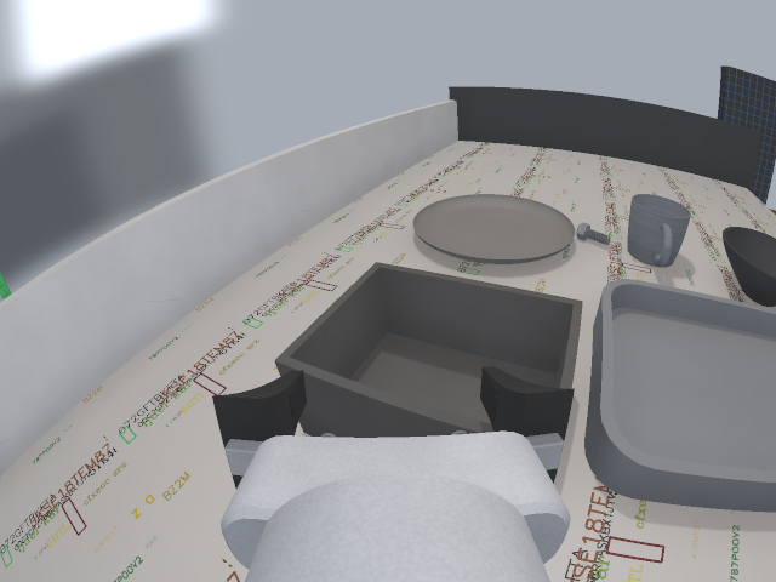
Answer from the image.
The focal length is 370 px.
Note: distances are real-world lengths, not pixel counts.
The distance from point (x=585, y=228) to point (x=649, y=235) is 8.3cm.
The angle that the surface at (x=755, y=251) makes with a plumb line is 40 deg.
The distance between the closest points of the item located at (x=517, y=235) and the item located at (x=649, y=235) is 6.6cm.
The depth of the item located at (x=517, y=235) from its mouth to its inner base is 1.3cm.
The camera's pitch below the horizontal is 33 deg.
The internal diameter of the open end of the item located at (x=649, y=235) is 7.1cm.
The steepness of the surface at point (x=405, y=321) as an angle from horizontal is 90 deg.
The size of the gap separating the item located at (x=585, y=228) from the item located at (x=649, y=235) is 2.2cm.
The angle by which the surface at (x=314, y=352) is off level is 90 deg.
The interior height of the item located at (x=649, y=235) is 5.6cm.
